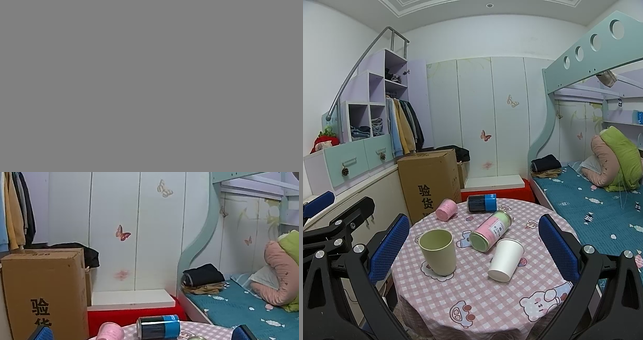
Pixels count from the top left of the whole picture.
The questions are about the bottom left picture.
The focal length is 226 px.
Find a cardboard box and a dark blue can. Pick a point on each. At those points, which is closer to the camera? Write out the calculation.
Cardboard box: pixel (45, 294), depth ≈ 110.3 cm
Dark blue can: pixel (158, 327), depth ≈ 57.6 cm
Comparison: 57.6 < 110.3
Answer: dark blue can
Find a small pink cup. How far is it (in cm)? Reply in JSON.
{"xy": [109, 338], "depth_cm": 51.3}
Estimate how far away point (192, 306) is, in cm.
163.8
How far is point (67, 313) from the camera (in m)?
1.15
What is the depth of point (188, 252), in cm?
194.6
